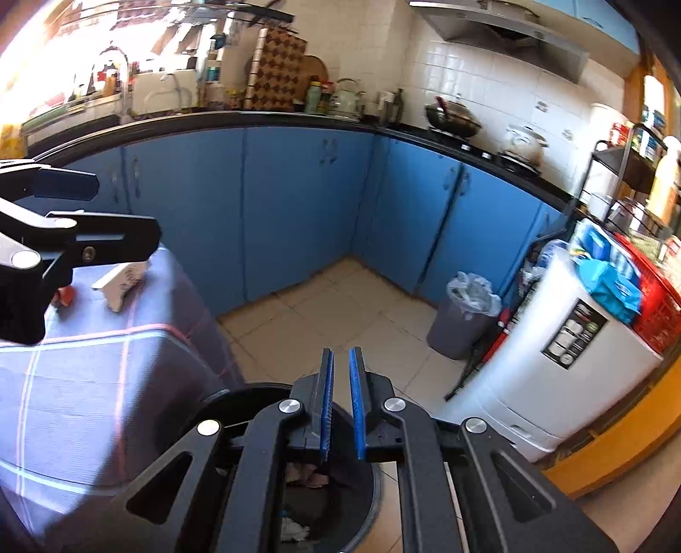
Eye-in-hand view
- How much extra distance from the camera does pixel (301, 325) have compared with the small carton at (121, 279)?
- About 849 mm further away.
- Work out how far pixel (321, 257) is from the camera's viewpoint.
- Roughly 1320 mm.
- Is pixel (266, 113) or is pixel (531, 212) the farther one from the camera?
- pixel (531, 212)
- what is distance of pixel (235, 227) to the camera
- Close to 822 mm.
- Calculate the distance from pixel (301, 325) to the small carton at (121, 279).
- I get 870 mm.
